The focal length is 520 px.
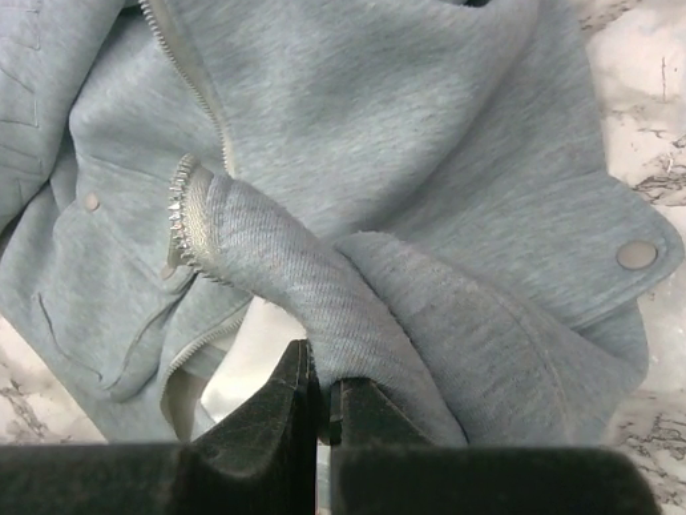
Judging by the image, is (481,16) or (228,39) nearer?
(481,16)

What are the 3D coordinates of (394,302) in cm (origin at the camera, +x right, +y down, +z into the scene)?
(1.5, 1.3, 14.9)

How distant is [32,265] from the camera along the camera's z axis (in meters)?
0.467

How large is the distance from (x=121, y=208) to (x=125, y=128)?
0.059 metres

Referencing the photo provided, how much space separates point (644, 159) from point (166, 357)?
291 millimetres

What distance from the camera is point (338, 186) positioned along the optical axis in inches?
10.30

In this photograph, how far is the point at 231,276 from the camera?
14.0 centimetres

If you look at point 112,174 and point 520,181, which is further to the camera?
point 112,174

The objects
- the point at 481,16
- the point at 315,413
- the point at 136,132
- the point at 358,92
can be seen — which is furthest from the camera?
the point at 136,132

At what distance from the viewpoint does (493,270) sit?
273 mm

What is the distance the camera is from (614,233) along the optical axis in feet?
0.830

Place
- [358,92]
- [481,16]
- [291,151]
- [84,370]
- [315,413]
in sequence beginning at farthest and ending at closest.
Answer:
[84,370], [291,151], [358,92], [481,16], [315,413]

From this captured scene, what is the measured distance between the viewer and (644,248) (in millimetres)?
245

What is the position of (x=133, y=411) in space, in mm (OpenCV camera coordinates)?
(-155, 114, 380)

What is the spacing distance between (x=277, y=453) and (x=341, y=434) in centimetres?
1.3

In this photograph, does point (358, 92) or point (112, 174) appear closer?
point (358, 92)

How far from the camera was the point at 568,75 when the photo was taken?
259 mm

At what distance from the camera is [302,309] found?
13.0cm

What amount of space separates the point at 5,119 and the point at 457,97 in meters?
0.323

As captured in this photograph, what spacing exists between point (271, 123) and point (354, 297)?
6.50 inches

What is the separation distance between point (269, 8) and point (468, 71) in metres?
0.097

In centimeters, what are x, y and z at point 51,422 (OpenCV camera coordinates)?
(-24.8, 14.0, 43.5)

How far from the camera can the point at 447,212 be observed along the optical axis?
11.04 inches
